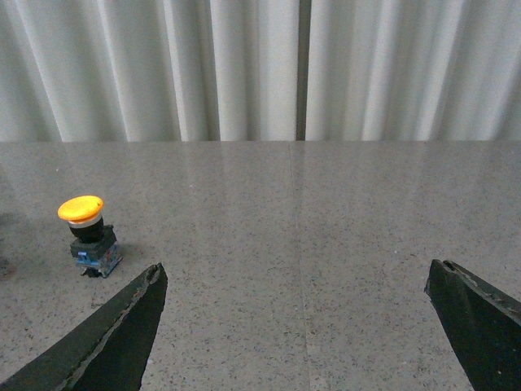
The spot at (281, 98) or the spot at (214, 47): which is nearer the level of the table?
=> the spot at (281, 98)
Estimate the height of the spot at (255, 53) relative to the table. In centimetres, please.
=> 16.1cm
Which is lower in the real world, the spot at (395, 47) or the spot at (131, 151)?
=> the spot at (131, 151)
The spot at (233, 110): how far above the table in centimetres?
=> 5.7cm
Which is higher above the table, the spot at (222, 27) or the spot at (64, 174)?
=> the spot at (222, 27)
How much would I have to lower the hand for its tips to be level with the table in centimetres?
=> 16.4cm
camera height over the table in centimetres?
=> 23.5cm
